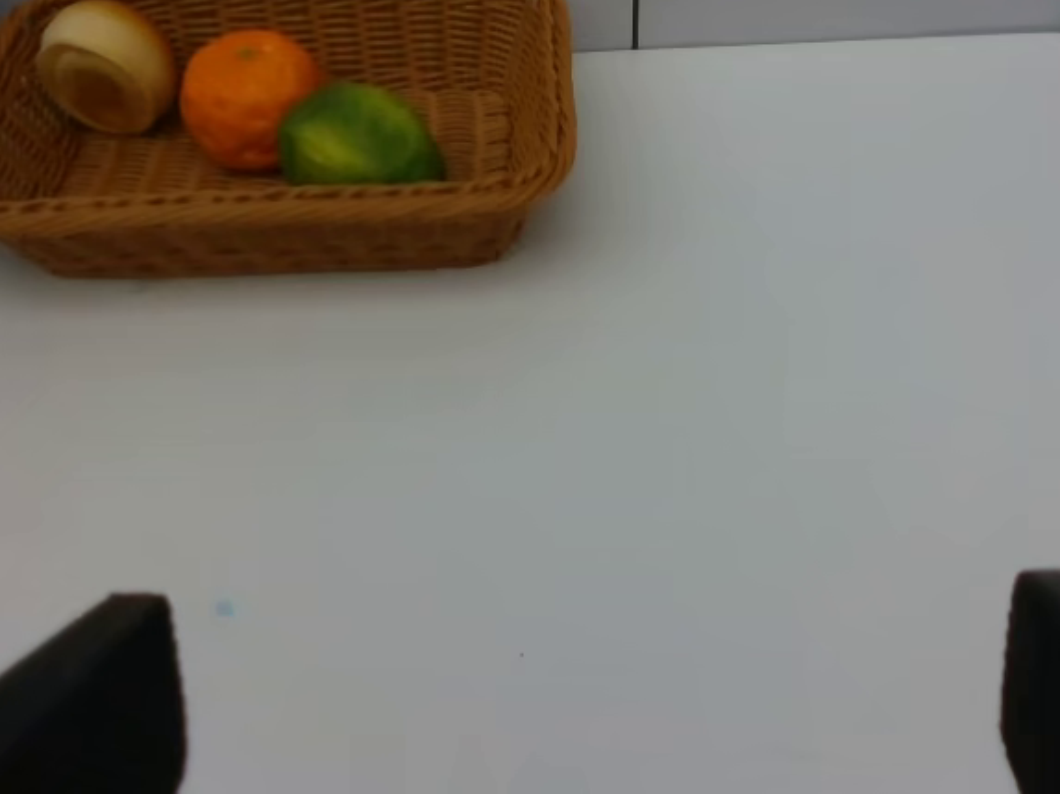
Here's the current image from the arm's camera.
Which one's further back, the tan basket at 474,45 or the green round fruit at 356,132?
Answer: the tan basket
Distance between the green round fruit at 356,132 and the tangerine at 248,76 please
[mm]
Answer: 83 mm
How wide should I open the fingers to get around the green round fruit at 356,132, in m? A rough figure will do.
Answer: 0.07 m
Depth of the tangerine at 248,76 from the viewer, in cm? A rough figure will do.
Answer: 55 cm
